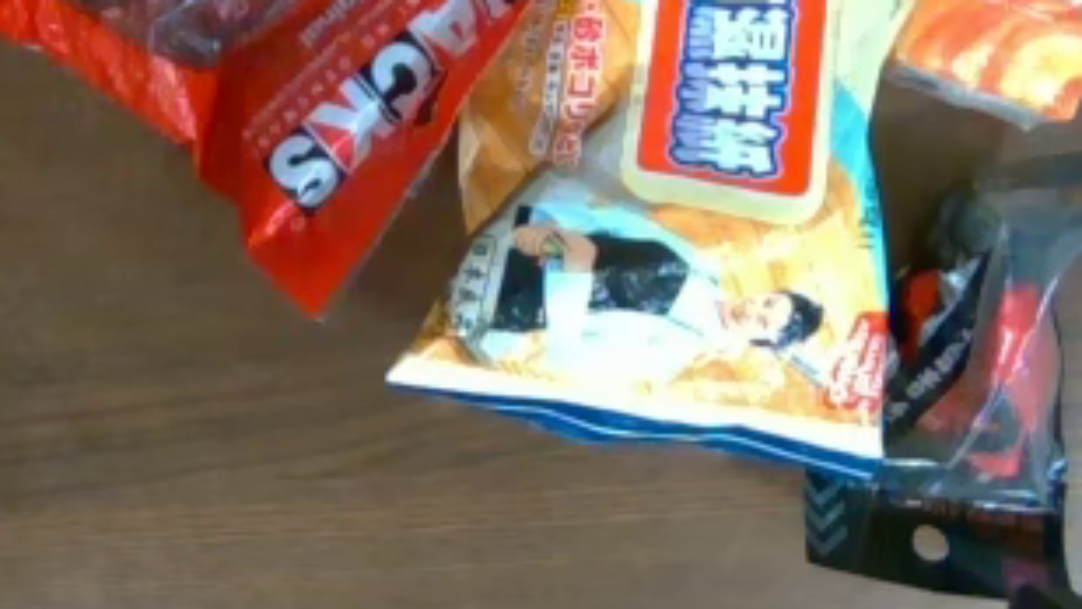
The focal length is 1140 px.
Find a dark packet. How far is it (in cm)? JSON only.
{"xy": [950, 526], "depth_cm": 31.8}
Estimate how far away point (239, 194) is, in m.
0.303
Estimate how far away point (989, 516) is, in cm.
31.9
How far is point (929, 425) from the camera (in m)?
0.304
